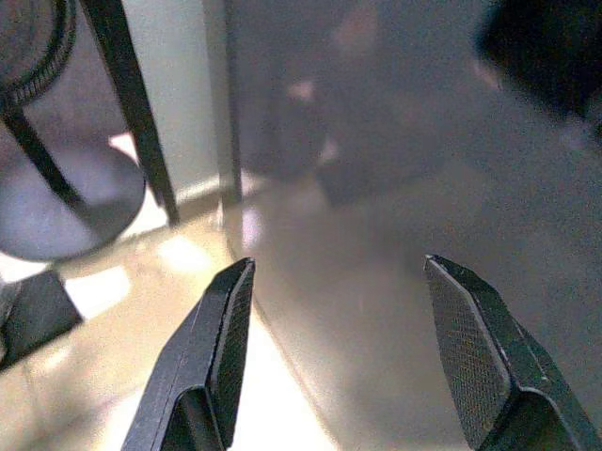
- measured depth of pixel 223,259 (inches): 36
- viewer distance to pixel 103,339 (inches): 31
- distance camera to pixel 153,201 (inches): 36
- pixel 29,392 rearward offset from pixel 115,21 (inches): 9
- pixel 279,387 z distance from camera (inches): 29
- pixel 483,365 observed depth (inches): 3
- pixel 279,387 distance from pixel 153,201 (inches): 20
